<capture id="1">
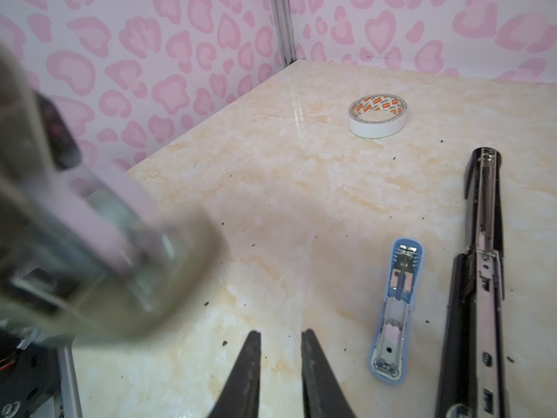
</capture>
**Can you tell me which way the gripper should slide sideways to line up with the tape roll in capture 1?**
right

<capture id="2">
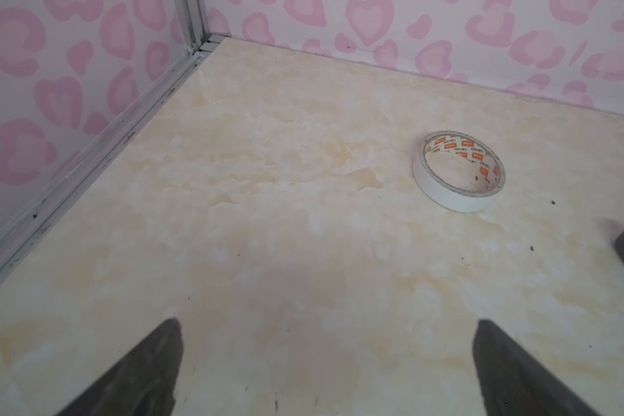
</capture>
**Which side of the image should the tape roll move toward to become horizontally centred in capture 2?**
left

